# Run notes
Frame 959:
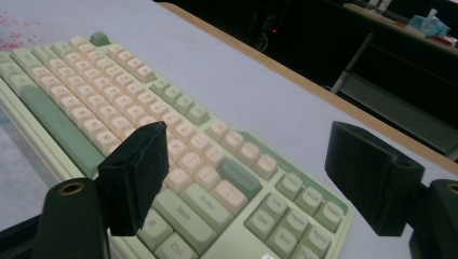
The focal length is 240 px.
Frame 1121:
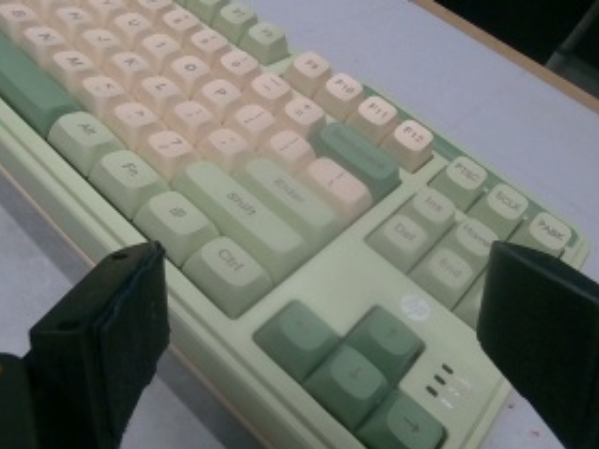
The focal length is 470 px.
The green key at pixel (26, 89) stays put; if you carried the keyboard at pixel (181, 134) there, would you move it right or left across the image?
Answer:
left
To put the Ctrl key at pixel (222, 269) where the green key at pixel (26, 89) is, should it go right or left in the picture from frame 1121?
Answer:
left
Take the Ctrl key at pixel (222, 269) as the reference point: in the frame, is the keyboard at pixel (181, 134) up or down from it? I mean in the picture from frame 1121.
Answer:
up
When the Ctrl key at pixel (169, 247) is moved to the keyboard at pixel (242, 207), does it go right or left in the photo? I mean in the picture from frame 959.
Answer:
right
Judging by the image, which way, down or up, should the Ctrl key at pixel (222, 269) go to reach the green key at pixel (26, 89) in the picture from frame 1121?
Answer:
up
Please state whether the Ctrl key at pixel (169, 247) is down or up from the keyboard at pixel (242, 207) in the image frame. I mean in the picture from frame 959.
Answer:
down
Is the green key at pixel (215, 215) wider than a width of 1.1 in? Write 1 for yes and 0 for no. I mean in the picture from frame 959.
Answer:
0
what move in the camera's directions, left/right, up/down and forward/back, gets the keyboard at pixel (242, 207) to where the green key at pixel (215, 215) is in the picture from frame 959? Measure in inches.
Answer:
0.8 in left, 0.0 in down, 0.5 in back
